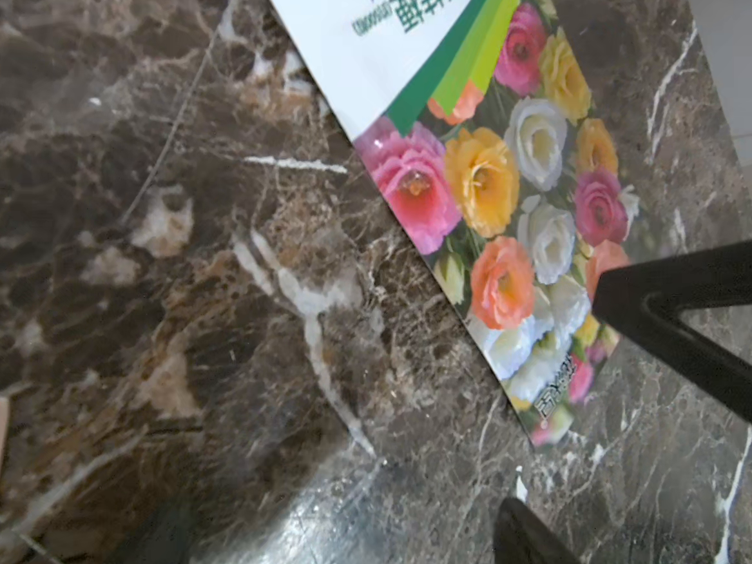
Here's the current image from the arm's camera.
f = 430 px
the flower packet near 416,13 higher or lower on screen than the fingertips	higher
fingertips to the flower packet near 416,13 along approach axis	0.102 metres
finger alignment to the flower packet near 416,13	0.026 metres right, then 0.096 metres up
